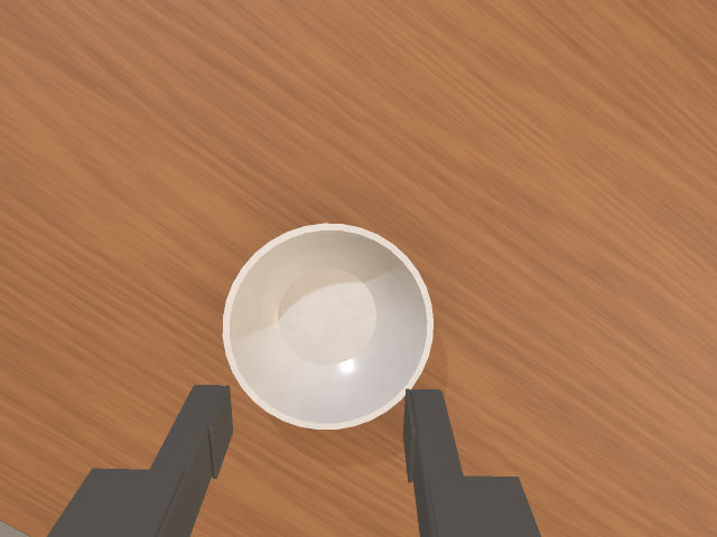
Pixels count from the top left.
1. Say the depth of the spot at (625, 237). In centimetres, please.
28.0 cm
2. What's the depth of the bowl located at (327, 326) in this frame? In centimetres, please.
26.5 cm
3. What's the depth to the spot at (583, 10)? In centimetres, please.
26.4 cm
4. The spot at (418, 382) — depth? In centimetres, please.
27.8 cm
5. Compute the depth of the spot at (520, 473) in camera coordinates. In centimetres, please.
29.0 cm
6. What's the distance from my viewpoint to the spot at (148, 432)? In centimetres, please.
26.7 cm
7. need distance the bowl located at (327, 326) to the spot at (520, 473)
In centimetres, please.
13.5 cm
